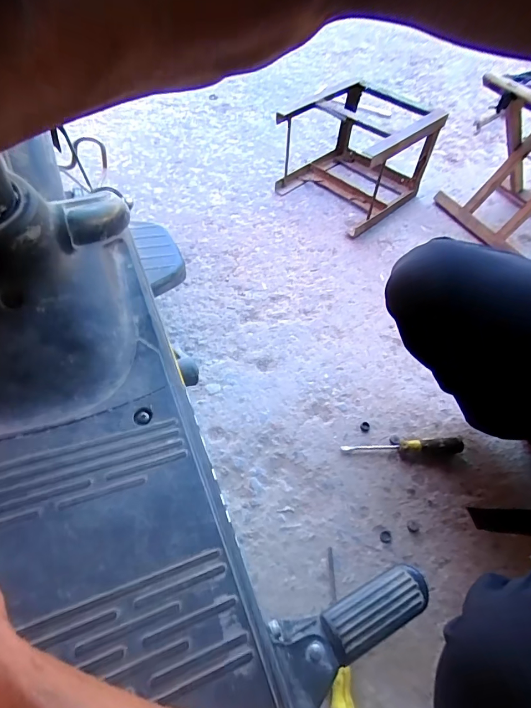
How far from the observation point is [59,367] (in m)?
0.329

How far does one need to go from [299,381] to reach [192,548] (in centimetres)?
45.8

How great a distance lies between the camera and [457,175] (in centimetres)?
113.9

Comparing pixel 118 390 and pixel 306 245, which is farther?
pixel 306 245

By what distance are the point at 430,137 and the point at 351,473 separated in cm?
79.4

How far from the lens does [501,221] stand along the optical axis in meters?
1.045

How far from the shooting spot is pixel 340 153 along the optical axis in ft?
3.724

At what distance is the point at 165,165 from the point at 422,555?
106.9 cm

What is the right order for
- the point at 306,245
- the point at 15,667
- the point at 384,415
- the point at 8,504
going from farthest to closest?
the point at 306,245 > the point at 384,415 > the point at 8,504 > the point at 15,667

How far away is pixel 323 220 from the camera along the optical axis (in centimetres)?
100.1

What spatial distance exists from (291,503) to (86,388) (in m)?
0.378

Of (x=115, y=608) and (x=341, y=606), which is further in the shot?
(x=341, y=606)

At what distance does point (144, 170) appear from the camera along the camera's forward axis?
1.046m

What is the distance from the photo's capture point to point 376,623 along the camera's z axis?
1.014 feet

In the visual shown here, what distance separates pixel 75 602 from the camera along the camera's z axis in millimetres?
251

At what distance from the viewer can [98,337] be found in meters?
0.347

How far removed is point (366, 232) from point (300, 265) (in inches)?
8.11

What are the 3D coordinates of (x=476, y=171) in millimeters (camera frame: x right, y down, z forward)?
(618, -535, 1155)

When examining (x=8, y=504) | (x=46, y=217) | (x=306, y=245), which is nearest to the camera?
(x=8, y=504)

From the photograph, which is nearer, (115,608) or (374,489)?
(115,608)

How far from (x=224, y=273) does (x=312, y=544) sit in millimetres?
565

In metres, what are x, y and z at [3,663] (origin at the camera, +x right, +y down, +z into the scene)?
(-0.127, 0.150, 0.192)

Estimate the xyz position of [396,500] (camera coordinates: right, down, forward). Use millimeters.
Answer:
(199, 224, 602)
